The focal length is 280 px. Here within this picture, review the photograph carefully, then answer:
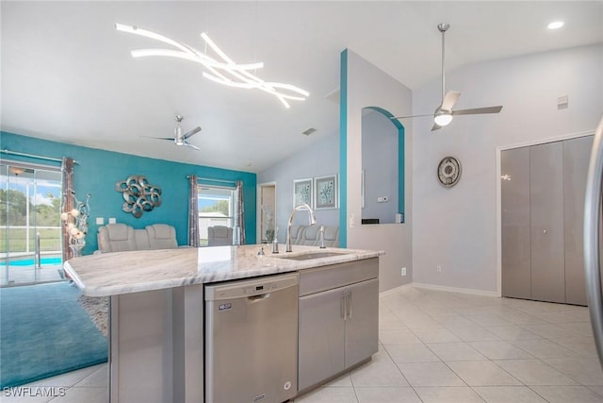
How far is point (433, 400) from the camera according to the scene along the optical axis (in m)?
1.80

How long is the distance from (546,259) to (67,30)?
249 inches

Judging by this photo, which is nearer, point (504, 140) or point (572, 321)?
point (572, 321)

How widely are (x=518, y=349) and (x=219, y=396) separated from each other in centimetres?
256

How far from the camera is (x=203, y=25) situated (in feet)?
9.95

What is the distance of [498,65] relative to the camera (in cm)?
421

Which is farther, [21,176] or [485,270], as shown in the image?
[21,176]

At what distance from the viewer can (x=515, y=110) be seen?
4098 millimetres

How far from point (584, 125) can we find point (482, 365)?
3.42m

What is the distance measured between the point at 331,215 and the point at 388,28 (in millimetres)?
3842

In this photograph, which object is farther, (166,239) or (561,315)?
(166,239)

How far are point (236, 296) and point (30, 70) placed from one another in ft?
13.0

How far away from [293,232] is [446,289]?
3404 mm

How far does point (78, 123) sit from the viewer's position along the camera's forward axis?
183 inches

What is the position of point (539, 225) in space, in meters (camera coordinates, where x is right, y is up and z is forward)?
(3.30, -0.33, 3.94)

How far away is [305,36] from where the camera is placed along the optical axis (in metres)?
3.32

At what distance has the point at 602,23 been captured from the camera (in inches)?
127

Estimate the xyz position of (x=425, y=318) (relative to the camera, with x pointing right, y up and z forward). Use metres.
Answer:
(1.44, -1.35, 3.29)

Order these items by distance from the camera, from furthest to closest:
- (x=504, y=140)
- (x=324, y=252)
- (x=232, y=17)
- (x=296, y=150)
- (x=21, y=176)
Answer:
(x=296, y=150)
(x=21, y=176)
(x=504, y=140)
(x=232, y=17)
(x=324, y=252)

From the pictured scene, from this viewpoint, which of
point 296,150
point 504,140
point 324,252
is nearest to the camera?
point 324,252

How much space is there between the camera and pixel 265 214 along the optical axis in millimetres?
8242

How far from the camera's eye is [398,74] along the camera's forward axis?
14.6 ft

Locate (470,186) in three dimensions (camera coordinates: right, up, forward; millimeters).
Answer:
(2642, 235, 4438)
